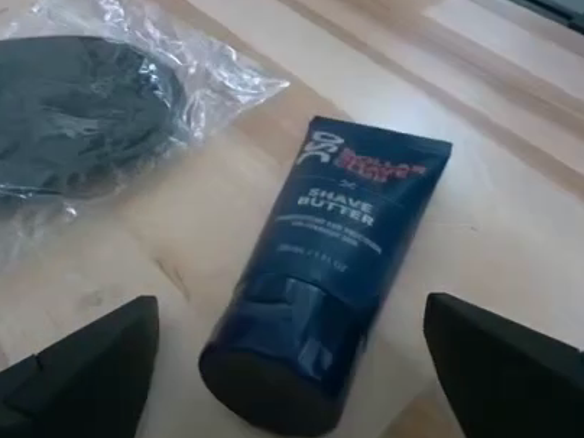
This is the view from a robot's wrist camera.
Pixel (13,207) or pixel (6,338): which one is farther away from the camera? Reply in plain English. Pixel (13,207) lies farther out.
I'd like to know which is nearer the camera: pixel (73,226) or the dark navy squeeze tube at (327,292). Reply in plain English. The dark navy squeeze tube at (327,292) sits closer.
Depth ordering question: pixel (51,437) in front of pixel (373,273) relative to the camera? yes
